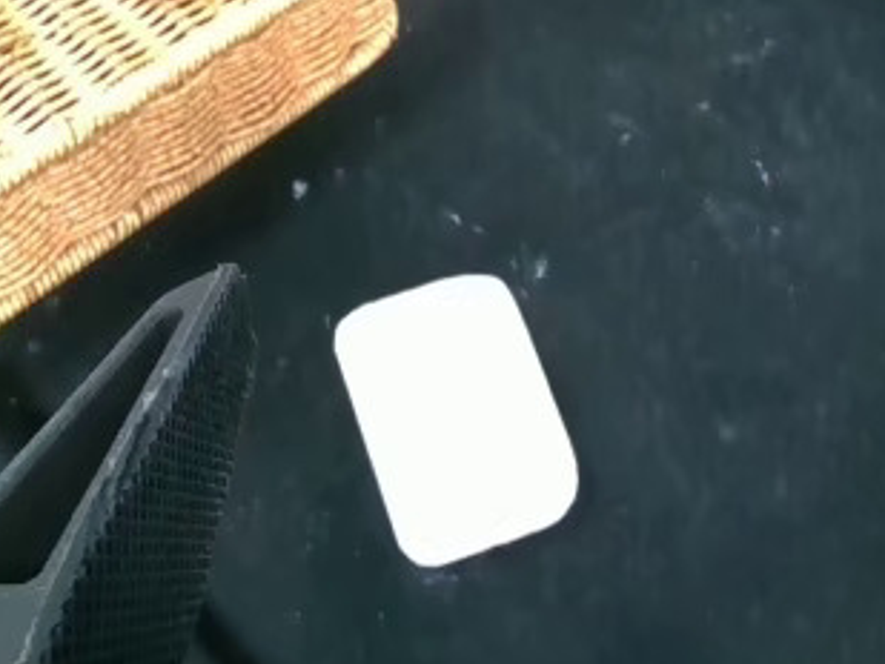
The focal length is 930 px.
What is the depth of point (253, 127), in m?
0.324
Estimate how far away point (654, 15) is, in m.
0.386
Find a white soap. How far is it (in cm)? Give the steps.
Pixel: (462, 427)
Endpoints: (416, 291), (500, 544)
Size in the image = √((500 - 416)² + (544 - 291)²) = 267 px
Actual size ≈ 8.4 cm
Distance = focal length · actual size / size in the image = 930 · 8.4 / 267 = 29.3 cm
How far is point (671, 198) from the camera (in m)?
0.354
